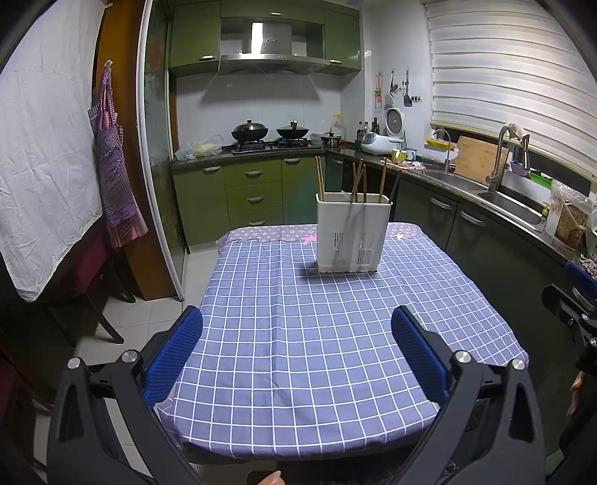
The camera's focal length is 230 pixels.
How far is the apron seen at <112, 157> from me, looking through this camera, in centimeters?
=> ~80.4 centimeters
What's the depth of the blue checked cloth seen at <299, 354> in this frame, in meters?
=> ~0.311 meters
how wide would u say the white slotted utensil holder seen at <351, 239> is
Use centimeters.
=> ~13.9 centimeters
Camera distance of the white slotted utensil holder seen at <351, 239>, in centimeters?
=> ~44.4 centimeters
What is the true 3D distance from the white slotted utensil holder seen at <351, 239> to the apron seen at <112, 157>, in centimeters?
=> ~116.0 centimeters
